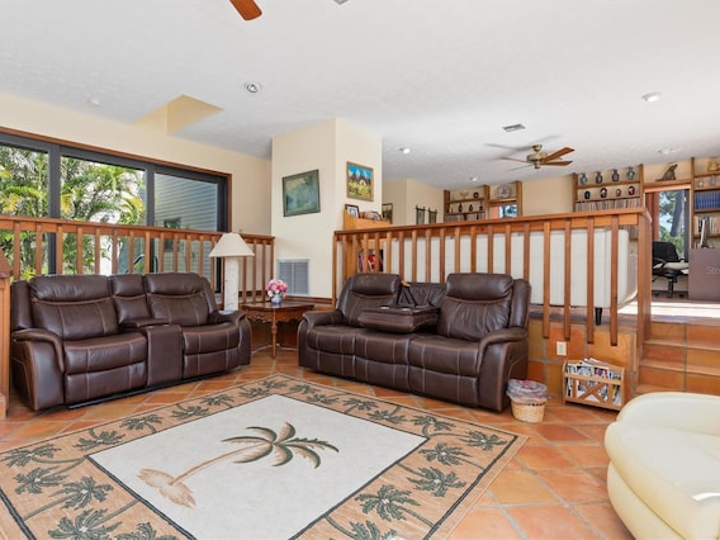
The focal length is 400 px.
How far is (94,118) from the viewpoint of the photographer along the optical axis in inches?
193

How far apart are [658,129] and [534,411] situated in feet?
16.2

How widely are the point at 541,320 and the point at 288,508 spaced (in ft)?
8.85

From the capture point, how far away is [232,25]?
3.10 metres

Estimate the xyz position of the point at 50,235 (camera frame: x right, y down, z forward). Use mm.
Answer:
(-3667, -411, 4601)

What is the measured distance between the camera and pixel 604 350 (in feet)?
10.5

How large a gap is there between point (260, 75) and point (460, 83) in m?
2.02

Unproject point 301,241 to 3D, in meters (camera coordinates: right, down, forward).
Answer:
(-0.82, -0.39, 5.47)

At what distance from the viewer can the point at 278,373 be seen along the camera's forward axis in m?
3.95

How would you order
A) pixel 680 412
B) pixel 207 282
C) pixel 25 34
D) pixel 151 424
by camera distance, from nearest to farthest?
pixel 680 412, pixel 151 424, pixel 25 34, pixel 207 282

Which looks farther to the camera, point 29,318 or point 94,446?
point 29,318

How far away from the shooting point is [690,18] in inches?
122

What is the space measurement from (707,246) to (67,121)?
9789 mm

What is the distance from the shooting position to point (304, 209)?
539cm

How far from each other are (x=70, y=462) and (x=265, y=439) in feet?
3.34

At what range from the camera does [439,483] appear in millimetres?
1952

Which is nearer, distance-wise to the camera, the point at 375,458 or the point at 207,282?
the point at 375,458

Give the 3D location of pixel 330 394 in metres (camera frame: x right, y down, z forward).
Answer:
(-0.25, 1.03, 3.29)

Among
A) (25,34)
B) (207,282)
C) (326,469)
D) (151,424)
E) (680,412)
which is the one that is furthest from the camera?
(207,282)

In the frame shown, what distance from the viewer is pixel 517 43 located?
134 inches

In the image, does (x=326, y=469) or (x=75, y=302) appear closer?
(x=326, y=469)

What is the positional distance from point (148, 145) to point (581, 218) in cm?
535

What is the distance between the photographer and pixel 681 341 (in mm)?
3531
